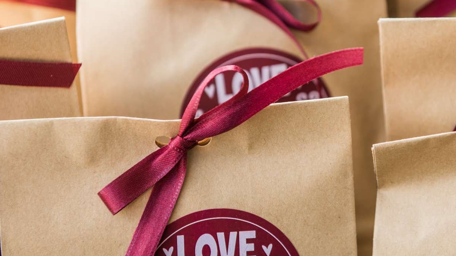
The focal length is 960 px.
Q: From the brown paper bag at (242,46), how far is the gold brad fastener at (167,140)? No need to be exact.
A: 57mm
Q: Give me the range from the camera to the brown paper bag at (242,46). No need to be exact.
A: 318mm
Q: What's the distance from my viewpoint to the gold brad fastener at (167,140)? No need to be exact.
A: 272mm
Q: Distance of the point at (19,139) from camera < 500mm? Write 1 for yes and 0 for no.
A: 1
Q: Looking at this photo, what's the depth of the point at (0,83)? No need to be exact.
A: 292mm
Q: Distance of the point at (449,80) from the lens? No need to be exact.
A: 293mm
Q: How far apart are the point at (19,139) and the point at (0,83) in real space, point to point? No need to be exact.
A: 32mm
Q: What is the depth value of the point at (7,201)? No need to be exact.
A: 268mm
